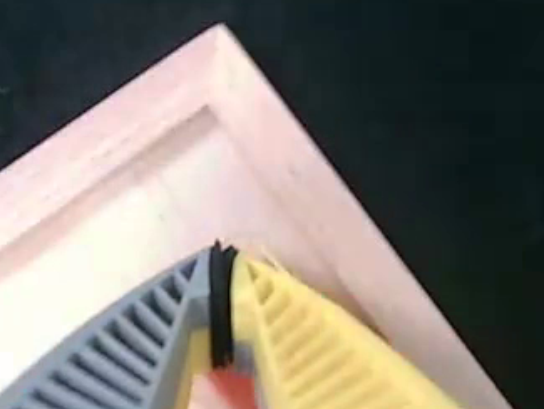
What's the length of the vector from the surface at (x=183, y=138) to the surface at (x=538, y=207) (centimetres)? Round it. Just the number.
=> 6
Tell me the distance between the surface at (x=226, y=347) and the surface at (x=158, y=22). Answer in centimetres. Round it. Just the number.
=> 6
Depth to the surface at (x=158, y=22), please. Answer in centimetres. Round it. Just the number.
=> 13
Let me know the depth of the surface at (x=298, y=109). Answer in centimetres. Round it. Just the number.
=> 13
